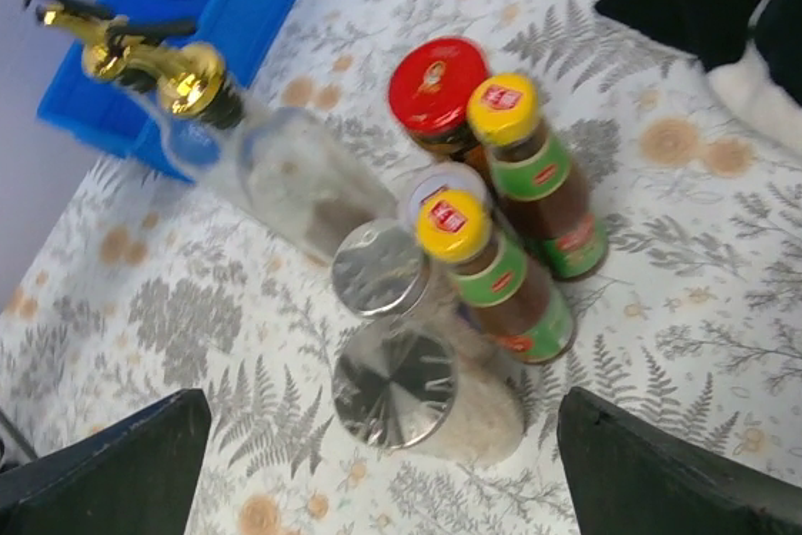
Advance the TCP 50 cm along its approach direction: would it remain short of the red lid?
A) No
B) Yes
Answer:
A
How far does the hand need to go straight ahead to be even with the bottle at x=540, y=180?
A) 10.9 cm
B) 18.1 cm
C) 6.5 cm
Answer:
B
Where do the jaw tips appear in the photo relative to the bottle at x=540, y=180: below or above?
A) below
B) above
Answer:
A
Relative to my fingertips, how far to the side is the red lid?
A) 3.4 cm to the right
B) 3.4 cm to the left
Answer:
A
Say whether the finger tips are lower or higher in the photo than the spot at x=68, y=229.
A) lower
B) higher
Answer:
A
